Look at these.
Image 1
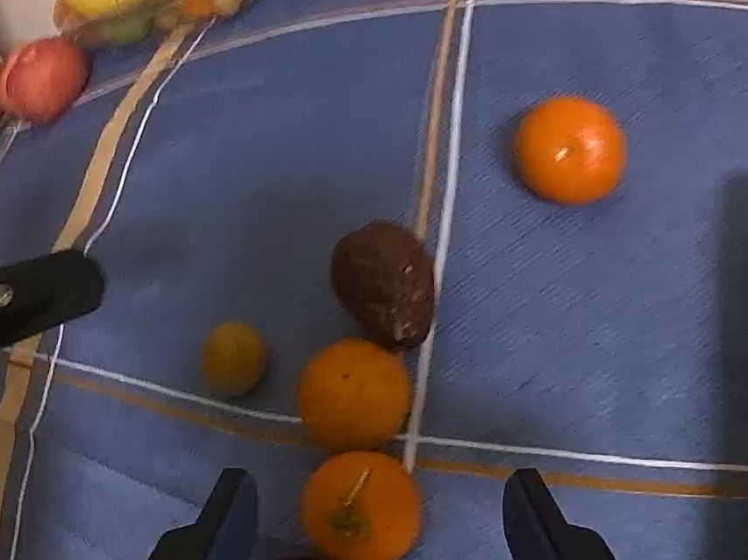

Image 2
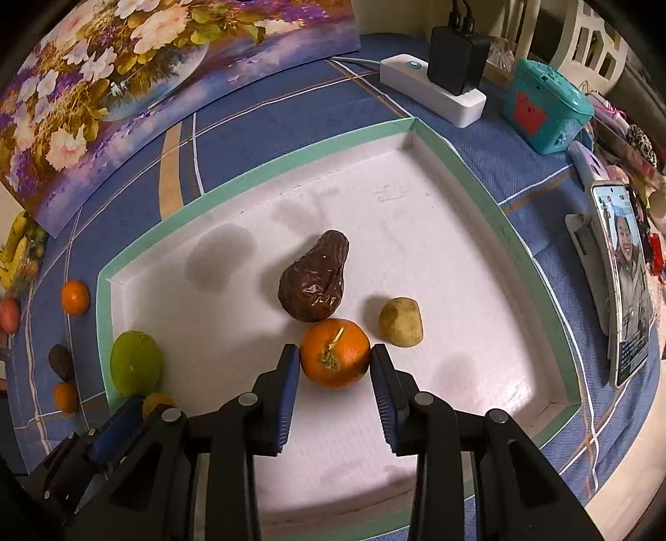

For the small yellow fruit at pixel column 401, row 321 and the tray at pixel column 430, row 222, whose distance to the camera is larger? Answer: The tray
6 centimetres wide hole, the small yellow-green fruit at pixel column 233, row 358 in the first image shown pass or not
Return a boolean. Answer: True
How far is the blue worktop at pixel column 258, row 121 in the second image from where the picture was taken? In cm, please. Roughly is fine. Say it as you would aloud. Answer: Twenty-one centimetres
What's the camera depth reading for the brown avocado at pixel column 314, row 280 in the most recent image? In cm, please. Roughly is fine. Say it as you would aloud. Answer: Twelve centimetres
